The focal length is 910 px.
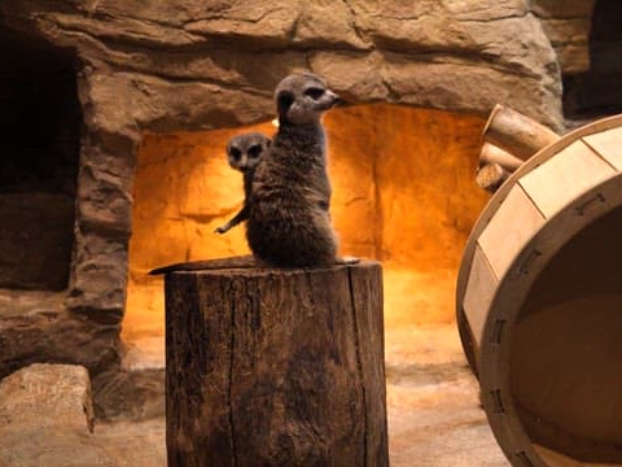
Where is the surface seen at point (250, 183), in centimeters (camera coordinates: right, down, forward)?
(-21, -18, 319)

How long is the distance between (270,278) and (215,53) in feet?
8.74

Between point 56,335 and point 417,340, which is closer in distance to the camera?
point 56,335

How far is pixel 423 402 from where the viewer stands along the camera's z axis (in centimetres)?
495

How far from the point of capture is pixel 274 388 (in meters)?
2.54

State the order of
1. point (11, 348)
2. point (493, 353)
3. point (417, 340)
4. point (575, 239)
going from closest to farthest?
point (493, 353)
point (575, 239)
point (11, 348)
point (417, 340)

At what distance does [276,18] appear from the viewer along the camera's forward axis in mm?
4939

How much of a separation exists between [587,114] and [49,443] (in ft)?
20.2

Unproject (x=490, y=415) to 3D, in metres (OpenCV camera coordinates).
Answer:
(0.51, 0.51, 2.58)

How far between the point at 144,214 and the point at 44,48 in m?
1.68

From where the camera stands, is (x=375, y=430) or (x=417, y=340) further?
(x=417, y=340)

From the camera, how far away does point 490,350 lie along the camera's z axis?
250 cm

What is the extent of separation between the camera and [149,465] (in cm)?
399

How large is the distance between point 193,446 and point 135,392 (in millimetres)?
2298

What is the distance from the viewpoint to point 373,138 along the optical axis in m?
6.71

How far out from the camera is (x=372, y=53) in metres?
5.13

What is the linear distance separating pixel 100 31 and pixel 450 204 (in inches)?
109

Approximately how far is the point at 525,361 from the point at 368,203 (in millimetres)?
3823

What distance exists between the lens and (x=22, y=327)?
184 inches

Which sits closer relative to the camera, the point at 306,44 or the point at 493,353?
the point at 493,353

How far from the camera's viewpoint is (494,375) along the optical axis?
8.28 ft

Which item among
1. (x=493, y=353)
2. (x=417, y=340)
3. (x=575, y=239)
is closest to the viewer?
(x=493, y=353)

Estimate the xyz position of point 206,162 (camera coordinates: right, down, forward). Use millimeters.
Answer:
(-745, -504, 6475)
